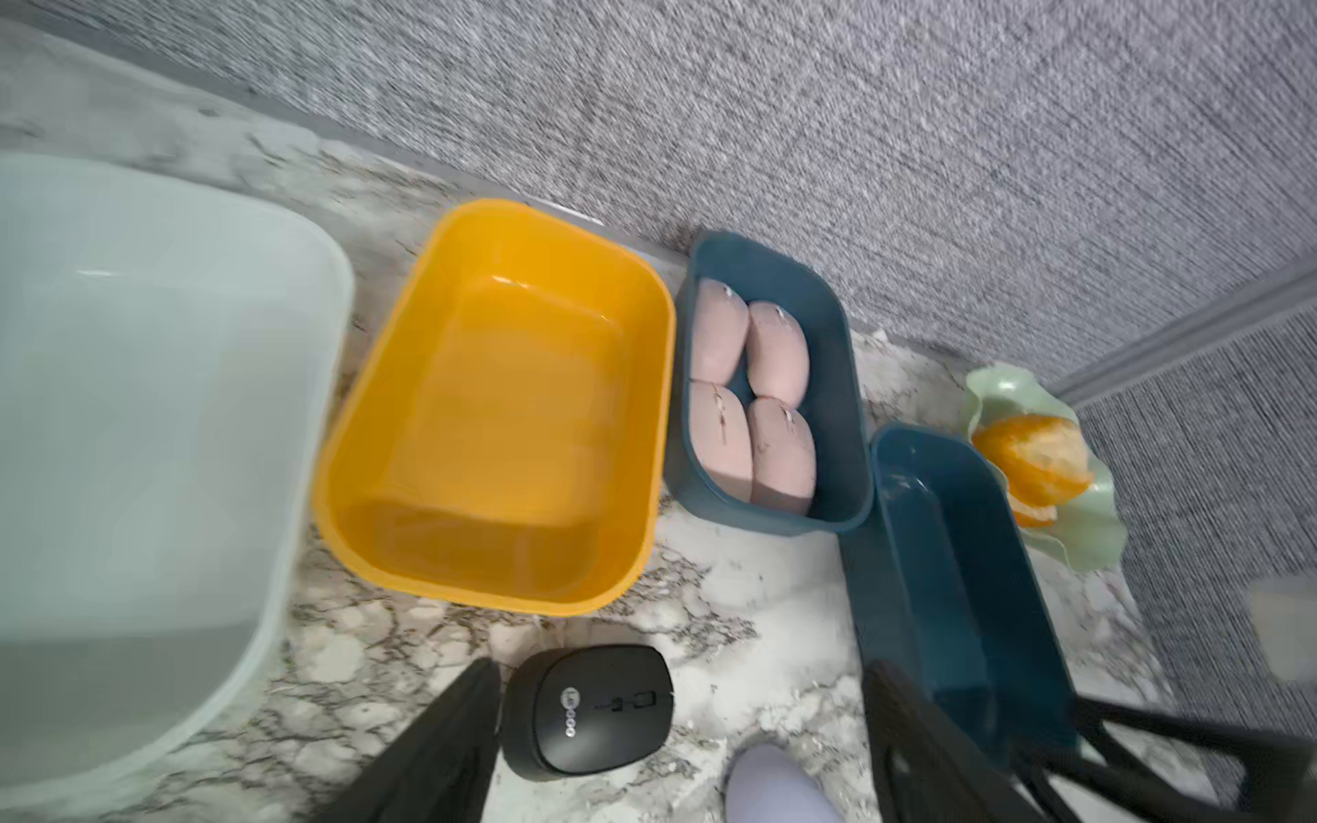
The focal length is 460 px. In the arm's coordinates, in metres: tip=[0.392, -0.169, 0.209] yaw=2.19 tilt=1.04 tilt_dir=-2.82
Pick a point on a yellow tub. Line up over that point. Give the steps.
Yellow tub: pixel (491, 461)
Going straight down, the gripper lands at: (520, 684)
Error right in the image ≈ -0.031 m
Error up in the image ≈ 0.117 m
Image right, in the arm's axes = (cos(yaw), sin(yaw)) = (cos(2.19), sin(2.19)) = (-0.580, 0.814)
Image up, in the arm's axes = (-sin(yaw), cos(yaw)) = (-0.814, -0.580)
Move = error right × image right + error up × image up = -0.031 × (-0.580, 0.814) + 0.117 × (-0.814, -0.580) = (-0.077, -0.093) m
New position = tip + move = (0.392, -0.169) + (-0.077, -0.093) = (0.315, -0.262) m
Length of the move = √((-0.077)² + (-0.093)²) = 0.121 m
Lined up to begin with (within 0.02 m)? 0.121 ≥ 0.02, so no
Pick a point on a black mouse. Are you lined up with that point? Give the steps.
Black mouse: pixel (587, 701)
Going straight down, the gripper lands at: (520, 684)
Error right in the image ≈ 0.034 m
Error up in the image ≈ -0.007 m
Image right, in the arm's axes = (cos(yaw), sin(yaw)) = (cos(2.19), sin(2.19)) = (-0.580, 0.814)
Image up, in the arm's axes = (-sin(yaw), cos(yaw)) = (-0.814, -0.580)
Move = error right × image right + error up × image up = 0.034 × (-0.580, 0.814) + (-0.007) × (-0.814, -0.580) = (-0.014, 0.032) m
New position = tip + move = (0.392, -0.169) + (-0.014, 0.032) = (0.378, -0.137) m
Length of the move = √((-0.014)² + 0.032²) = 0.035 m
Lined up (within 0.02 m)? 0.035 ≥ 0.02, so no
